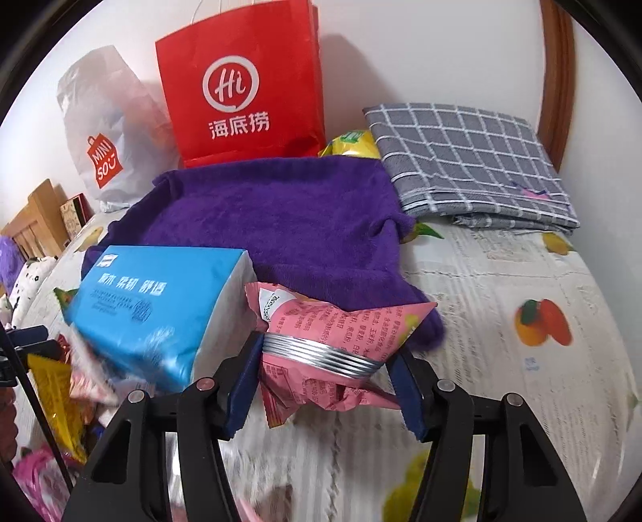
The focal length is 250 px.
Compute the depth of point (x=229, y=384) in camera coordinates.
7.4 centimetres
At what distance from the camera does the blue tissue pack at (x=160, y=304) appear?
11.2 centimetres
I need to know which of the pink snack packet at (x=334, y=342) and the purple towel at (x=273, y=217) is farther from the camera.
the purple towel
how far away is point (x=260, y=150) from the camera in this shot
31.2 centimetres
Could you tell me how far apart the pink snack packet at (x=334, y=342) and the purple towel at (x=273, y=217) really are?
20.4 centimetres
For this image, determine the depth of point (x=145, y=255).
14.3 centimetres
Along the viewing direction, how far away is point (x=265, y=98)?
25.6 centimetres
